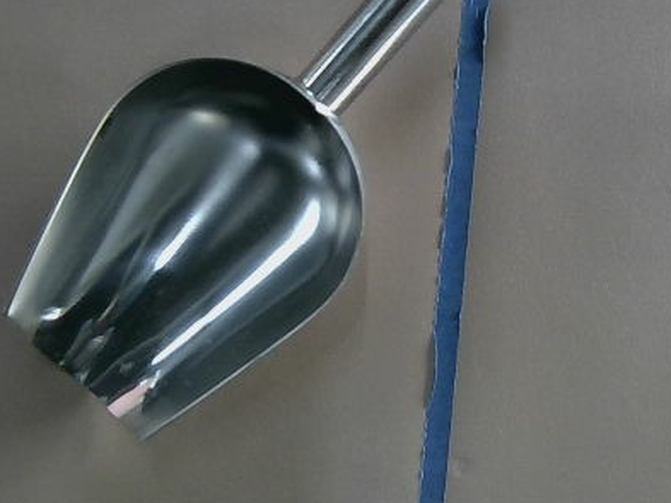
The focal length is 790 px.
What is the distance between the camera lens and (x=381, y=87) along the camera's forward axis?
29.9cm

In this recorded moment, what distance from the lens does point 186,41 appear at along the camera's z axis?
0.306 metres

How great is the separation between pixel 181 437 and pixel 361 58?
16.4 centimetres

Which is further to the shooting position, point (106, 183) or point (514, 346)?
point (514, 346)

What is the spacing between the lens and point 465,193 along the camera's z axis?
0.299m

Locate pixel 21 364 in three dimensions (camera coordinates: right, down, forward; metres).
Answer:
(-0.122, 0.044, 0.322)

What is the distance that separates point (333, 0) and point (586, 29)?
0.316 feet

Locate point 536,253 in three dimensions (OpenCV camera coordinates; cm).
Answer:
(7.7, 0.1, 29.8)

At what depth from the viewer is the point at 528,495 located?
30.5cm

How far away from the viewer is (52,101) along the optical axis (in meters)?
0.312

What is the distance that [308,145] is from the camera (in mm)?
268

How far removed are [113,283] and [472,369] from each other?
5.38 inches

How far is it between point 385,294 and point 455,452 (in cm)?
6.8

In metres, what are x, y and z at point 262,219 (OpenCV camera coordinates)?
(-0.026, -0.011, 0.281)

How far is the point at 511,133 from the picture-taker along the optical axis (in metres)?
0.295

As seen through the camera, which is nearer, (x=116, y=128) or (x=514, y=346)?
(x=116, y=128)

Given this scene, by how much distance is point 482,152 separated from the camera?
0.297m

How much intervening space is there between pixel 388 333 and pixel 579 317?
7.4 cm

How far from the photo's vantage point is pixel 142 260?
0.287 metres

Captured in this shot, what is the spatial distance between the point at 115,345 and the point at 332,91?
124mm

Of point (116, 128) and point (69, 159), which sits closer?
point (116, 128)
